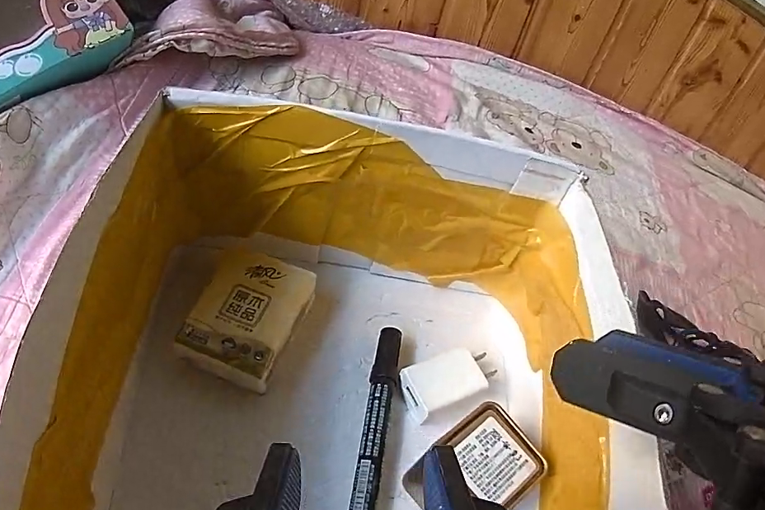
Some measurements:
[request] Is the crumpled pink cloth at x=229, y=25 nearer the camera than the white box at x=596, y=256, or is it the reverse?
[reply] The nearer one is the white box.
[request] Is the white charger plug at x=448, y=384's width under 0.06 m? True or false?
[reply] true
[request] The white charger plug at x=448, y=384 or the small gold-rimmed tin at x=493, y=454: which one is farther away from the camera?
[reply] The white charger plug lies farther out.
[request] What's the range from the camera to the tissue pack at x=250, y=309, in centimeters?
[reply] Depth: 27.3 cm.
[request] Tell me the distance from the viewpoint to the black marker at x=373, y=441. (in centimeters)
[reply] About 26.0 cm.
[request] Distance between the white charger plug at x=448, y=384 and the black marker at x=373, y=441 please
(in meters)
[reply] ~0.053 m
